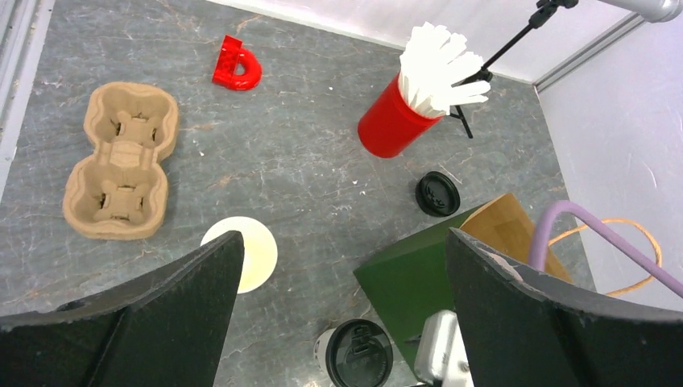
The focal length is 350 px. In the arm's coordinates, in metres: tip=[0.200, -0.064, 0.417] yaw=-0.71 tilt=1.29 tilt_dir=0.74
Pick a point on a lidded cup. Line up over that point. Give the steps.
Lidded cup: at (359, 355)
Going straight down, the gripper lands at: (239, 308)
Gap right in the picture ≈ 0.137 m
Gap up in the picture ≈ -0.061 m
Picture right, in the arm's axes = (cos(yaw), sin(yaw)) = (cos(-0.71), sin(-0.71)) = (0.758, -0.652)
Picture up, in the arm's axes = (-sin(yaw), cos(yaw)) = (0.652, 0.758)
Move = gap right × picture right + gap up × picture up = 0.137 × (0.758, -0.652) + (-0.061) × (0.652, 0.758) = (0.064, -0.136) m
Goal = tip + move = (0.200, -0.064) + (0.064, -0.136) = (0.264, -0.200) m
Length of the move = √(0.064² + (-0.136)²) = 0.150 m
Already lined up (within 0.02 m)? 0.150 ≥ 0.02, so no
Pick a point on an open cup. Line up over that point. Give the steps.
Open cup: at (259, 255)
Going straight down, the gripper lands at: (239, 308)
Gap right in the picture ≈ 0.005 m
Gap up in the picture ≈ 0.051 m
Picture right, in the arm's axes = (cos(yaw), sin(yaw)) = (cos(-0.71), sin(-0.71)) = (0.758, -0.652)
Picture up, in the arm's axes = (-sin(yaw), cos(yaw)) = (0.652, 0.758)
Move = gap right × picture right + gap up × picture up = 0.005 × (0.758, -0.652) + 0.051 × (0.652, 0.758) = (0.037, 0.035) m
Goal = tip + move = (0.200, -0.064) + (0.037, 0.035) = (0.237, -0.029) m
Length of the move = √(0.037² + 0.035²) = 0.051 m
Already lined up (within 0.02 m)? 0.051 ≥ 0.02, so no
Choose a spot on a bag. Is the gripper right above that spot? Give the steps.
Bag: at (411, 274)
Going straight down, the gripper lands at: (239, 308)
Gap right in the picture ≈ 0.189 m
Gap up in the picture ≈ 0.033 m
Picture right, in the arm's axes = (cos(yaw), sin(yaw)) = (cos(-0.71), sin(-0.71)) = (0.758, -0.652)
Picture up, in the arm's axes = (-sin(yaw), cos(yaw)) = (0.652, 0.758)
Move = gap right × picture right + gap up × picture up = 0.189 × (0.758, -0.652) + 0.033 × (0.652, 0.758) = (0.165, -0.098) m
Goal = tip + move = (0.200, -0.064) + (0.165, -0.098) = (0.365, -0.162) m
Length of the move = √(0.165² + (-0.098)²) = 0.192 m
Lined up (within 0.02 m)? 0.192 ≥ 0.02, so no
